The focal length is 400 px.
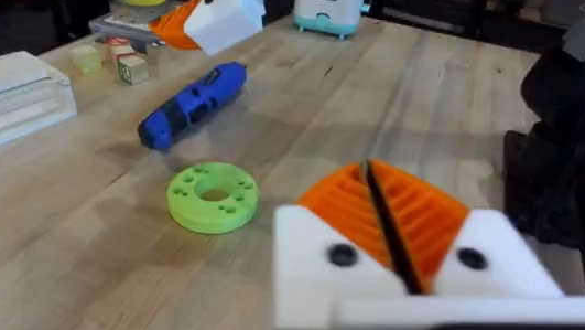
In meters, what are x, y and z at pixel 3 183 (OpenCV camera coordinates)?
(-0.292, 0.019, 0.389)

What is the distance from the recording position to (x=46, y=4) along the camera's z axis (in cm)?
308.1

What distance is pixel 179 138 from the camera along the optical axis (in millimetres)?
484

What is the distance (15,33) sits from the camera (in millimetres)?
2624

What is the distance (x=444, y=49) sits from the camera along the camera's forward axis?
2.711ft

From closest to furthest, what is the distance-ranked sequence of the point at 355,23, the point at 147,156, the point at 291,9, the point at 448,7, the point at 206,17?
the point at 206,17, the point at 147,156, the point at 355,23, the point at 291,9, the point at 448,7

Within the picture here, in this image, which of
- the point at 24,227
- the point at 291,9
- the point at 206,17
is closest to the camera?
the point at 206,17

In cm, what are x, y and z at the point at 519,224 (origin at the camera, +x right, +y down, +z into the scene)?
(22.7, 5.9, 41.8)

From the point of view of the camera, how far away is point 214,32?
0.985 ft

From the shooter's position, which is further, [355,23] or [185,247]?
[355,23]

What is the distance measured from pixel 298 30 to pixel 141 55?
0.331m

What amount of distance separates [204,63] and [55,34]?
2.592 meters

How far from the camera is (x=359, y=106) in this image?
1.961ft

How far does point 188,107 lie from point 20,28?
2994mm

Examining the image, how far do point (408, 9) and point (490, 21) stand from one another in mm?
342

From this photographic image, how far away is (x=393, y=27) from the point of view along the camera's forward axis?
2.982ft

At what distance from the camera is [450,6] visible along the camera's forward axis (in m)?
1.719

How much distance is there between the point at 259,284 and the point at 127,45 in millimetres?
456

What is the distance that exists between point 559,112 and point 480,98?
0.935 feet

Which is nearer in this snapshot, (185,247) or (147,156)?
(185,247)

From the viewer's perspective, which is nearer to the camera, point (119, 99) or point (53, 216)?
point (53, 216)

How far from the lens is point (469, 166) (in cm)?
50.7

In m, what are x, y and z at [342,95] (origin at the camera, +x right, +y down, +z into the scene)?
(0.075, -0.106, 0.617)
